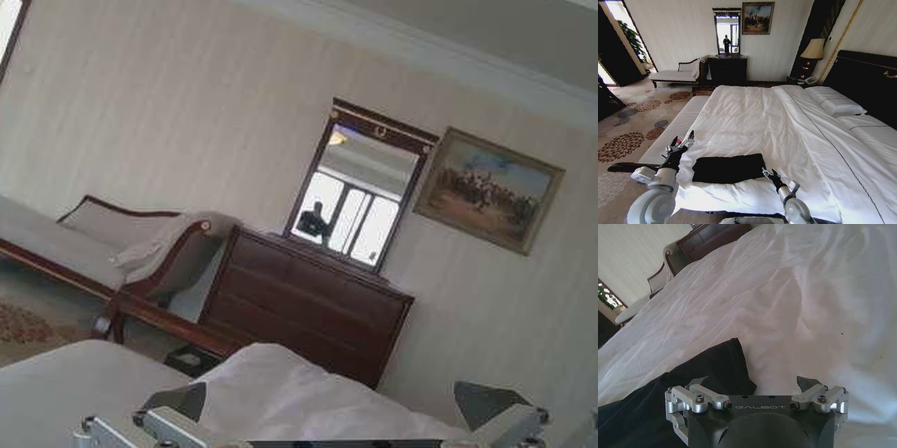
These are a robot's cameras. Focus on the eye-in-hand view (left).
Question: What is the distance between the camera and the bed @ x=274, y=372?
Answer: 146.3 cm, roughly.

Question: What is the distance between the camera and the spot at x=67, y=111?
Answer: 396.4 cm, roughly.

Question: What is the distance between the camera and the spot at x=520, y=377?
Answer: 353.1 cm, roughly.

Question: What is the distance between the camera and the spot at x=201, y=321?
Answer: 330.2 cm, roughly.

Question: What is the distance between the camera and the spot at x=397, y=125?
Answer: 364.4 cm, roughly.

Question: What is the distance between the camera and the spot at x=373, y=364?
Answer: 317.8 cm, roughly.

